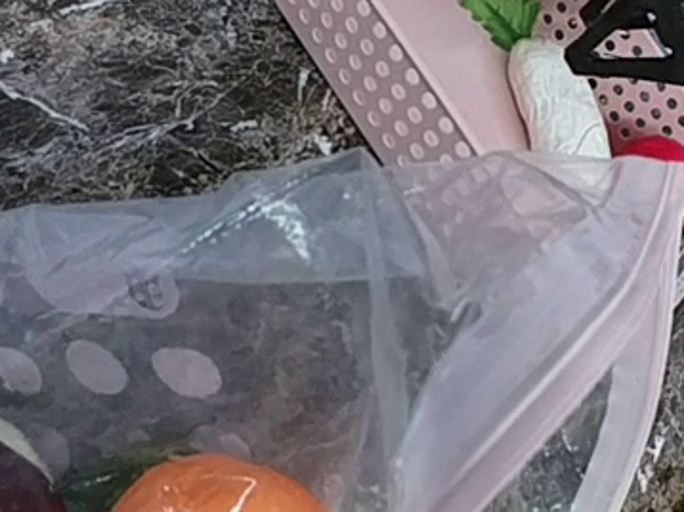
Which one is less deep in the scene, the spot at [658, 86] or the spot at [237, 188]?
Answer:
The spot at [237, 188].
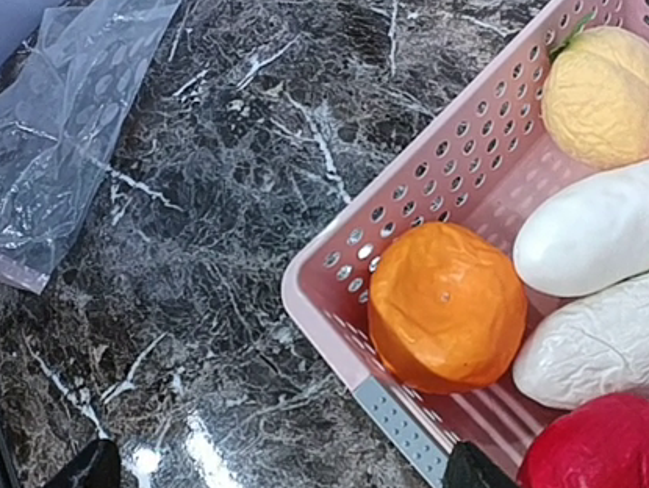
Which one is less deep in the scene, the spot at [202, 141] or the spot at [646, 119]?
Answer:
The spot at [646, 119].
